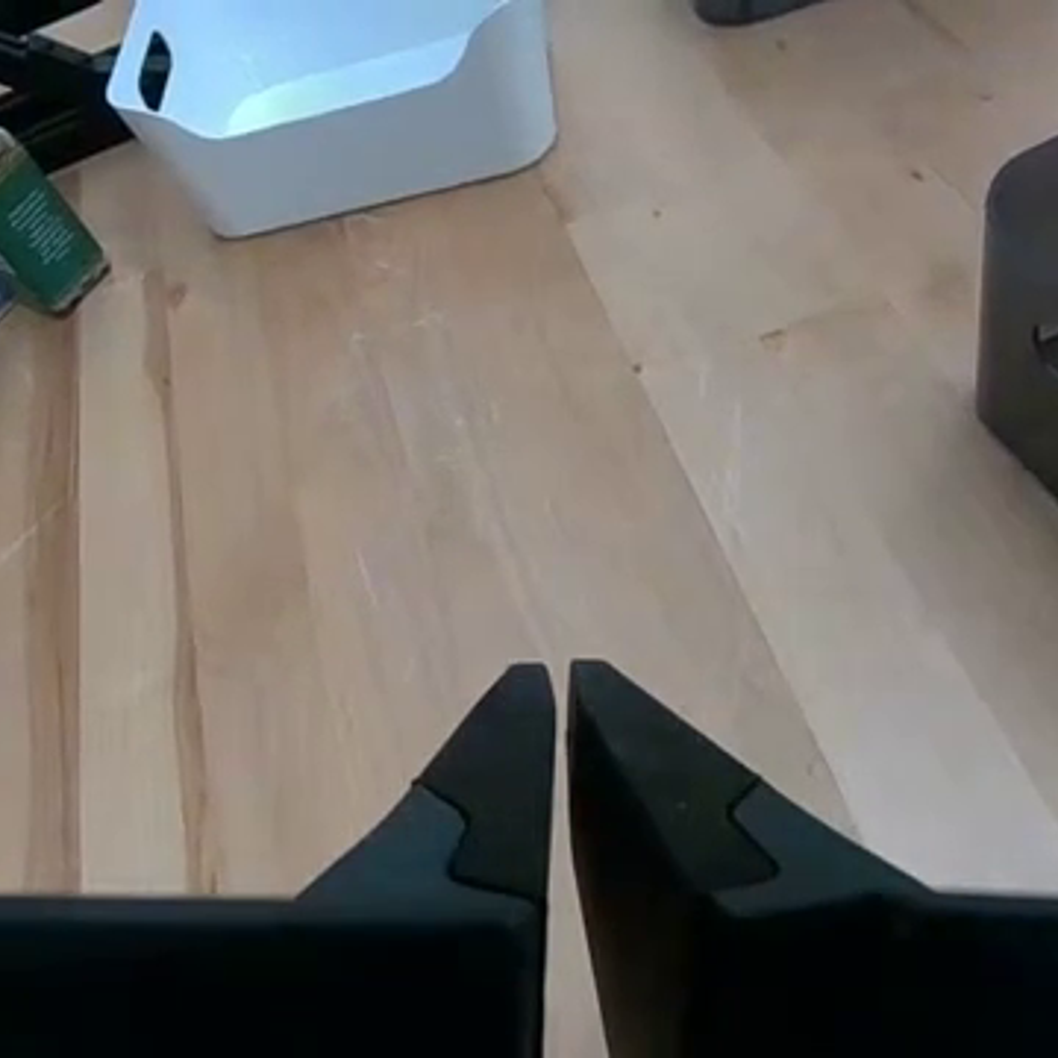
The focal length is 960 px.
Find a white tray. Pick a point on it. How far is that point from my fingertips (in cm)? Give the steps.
Where the fingertips would meet: pixel (554, 692), depth ≈ 10.9 cm
White tray: pixel (383, 107), depth ≈ 40.7 cm
Ahead = object depth - fingertip depth = 40.7 - 10.9 = 29.8 cm
Right of the fingertips ≈ -4.4 cm
Down from the fingertips ≈ -20.0 cm
Distance = √(ahead² + right² + down²) = √(29.8² + (-4.4)² + (-20.0)²) = 36.2 cm
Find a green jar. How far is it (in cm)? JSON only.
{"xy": [24, 233], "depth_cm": 44.6}
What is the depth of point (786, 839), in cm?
6.5
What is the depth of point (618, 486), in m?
0.336
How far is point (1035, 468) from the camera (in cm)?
29.0
